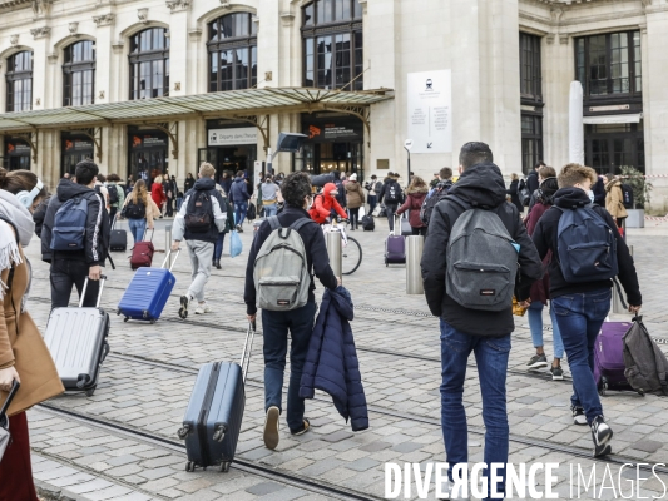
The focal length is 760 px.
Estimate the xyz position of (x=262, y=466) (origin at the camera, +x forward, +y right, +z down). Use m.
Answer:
(4.94, -0.46, 1.40)

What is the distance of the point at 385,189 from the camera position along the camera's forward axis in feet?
76.8

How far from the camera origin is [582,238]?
519 cm

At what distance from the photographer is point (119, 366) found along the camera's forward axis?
7799 millimetres

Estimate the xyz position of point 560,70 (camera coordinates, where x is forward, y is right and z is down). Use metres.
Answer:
(33.09, 9.84, -7.80)

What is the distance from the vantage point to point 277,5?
32.5 metres

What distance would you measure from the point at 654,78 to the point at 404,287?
895 inches

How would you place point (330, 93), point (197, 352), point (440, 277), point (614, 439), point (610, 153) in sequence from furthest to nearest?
point (610, 153), point (330, 93), point (197, 352), point (614, 439), point (440, 277)

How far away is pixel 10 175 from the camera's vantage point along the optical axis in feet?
17.3

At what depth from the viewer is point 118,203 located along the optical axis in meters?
18.5

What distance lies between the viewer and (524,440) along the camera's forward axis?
5417mm

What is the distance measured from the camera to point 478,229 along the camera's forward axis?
4.14 metres

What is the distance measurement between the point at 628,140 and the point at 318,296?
82.7 feet

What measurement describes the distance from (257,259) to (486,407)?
194 centimetres

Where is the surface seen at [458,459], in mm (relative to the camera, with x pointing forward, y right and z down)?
(4417, 719, 1209)

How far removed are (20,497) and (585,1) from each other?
33223 millimetres

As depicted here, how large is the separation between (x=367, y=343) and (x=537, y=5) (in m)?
27.1

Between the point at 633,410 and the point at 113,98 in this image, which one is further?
the point at 113,98

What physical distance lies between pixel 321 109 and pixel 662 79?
14.0m

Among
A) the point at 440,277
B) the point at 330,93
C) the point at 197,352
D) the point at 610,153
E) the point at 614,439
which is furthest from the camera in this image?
the point at 610,153

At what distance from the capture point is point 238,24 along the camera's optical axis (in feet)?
113

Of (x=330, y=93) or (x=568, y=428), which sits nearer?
(x=568, y=428)
